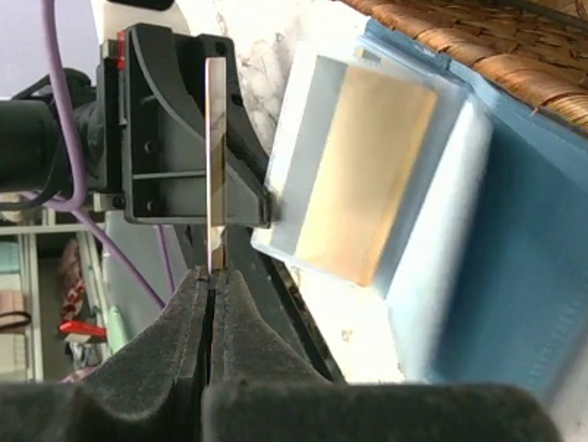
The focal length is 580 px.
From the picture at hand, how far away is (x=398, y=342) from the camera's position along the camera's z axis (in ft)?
0.772

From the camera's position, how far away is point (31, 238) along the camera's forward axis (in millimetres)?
2741

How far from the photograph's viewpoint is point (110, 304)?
1.002 m

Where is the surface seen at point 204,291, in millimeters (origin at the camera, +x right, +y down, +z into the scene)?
(-20, 15, 124)

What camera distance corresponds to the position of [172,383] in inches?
3.00

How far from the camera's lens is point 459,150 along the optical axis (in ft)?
0.660

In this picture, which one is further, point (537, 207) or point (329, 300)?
point (329, 300)

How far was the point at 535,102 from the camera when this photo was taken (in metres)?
0.096

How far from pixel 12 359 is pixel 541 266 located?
2401 millimetres

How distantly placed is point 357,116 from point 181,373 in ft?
0.484

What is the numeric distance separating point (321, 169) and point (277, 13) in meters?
0.179

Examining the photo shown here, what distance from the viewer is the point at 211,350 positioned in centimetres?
9.3

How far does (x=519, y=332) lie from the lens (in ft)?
0.640

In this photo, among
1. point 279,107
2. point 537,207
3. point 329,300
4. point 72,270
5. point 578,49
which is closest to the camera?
point 578,49

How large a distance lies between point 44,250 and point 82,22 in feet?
8.193

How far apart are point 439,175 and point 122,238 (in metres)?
0.738

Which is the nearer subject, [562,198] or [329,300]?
[562,198]

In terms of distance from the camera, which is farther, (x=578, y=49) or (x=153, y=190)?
(x=153, y=190)

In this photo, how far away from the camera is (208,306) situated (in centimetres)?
11.5

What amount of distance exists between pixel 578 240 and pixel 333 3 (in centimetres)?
18.0

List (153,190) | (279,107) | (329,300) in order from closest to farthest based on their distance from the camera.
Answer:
(153,190), (329,300), (279,107)

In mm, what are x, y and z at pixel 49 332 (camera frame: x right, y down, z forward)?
(-1102, 502, 2504)

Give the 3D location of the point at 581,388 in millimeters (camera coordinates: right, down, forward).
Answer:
(87, 51, 182)
